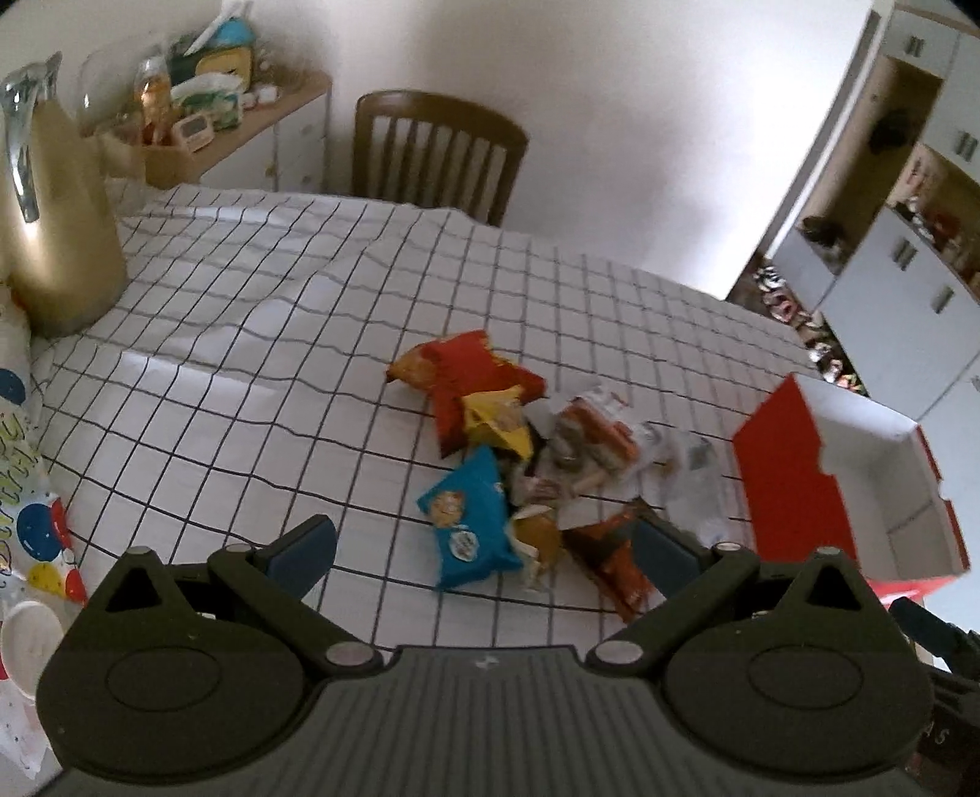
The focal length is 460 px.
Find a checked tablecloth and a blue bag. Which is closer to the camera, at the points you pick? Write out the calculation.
Checked tablecloth: pixel (244, 381), depth ≈ 34.0 cm
Blue bag: pixel (469, 522), depth ≈ 27.0 cm
Depths: 27.0 < 34.0
Closer to the camera: blue bag
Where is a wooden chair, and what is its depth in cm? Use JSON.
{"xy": [434, 154], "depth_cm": 101.3}
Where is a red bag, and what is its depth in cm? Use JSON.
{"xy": [472, 374], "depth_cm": 32.5}
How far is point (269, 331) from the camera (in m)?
0.380
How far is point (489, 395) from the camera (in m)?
0.310
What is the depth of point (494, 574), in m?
0.295
